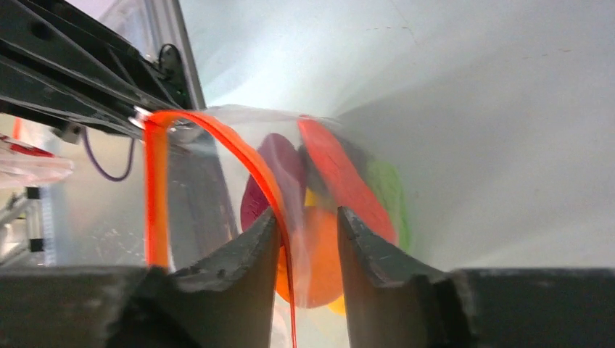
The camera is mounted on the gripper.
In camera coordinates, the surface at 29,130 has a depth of 0.746m.
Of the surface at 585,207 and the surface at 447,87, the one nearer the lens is the surface at 585,207.
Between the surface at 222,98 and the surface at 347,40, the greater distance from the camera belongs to the surface at 222,98.
